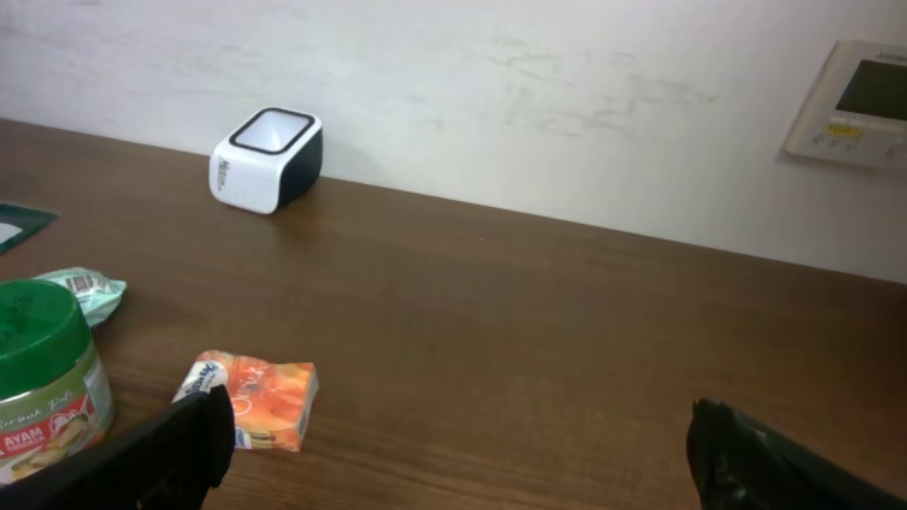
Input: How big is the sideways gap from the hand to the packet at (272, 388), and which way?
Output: left: 0.107 meters
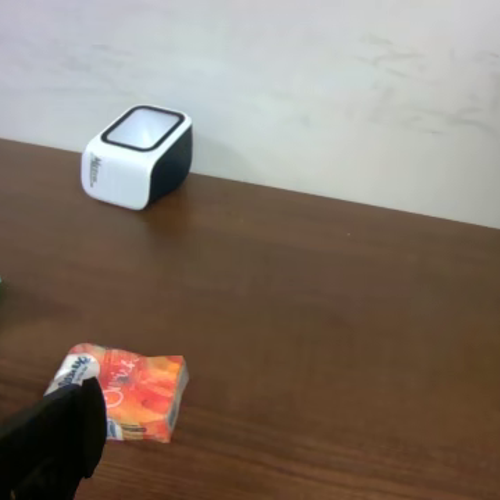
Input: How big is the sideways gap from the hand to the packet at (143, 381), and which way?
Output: left: 0.107 meters
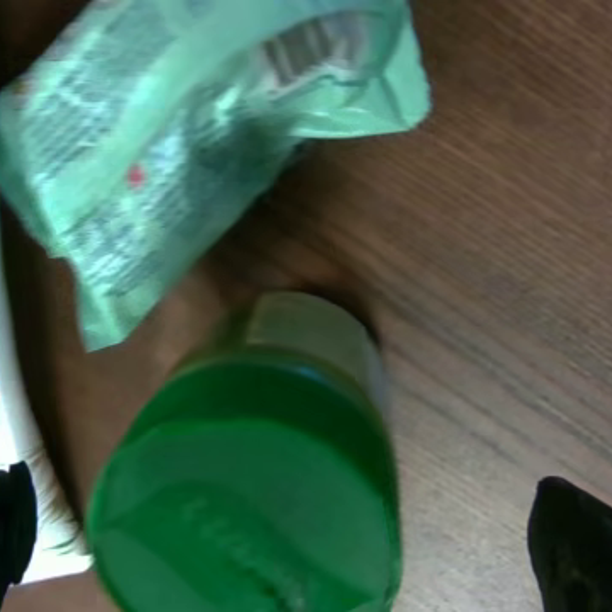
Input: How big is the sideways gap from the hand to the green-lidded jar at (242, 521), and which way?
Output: left: 0.005 meters
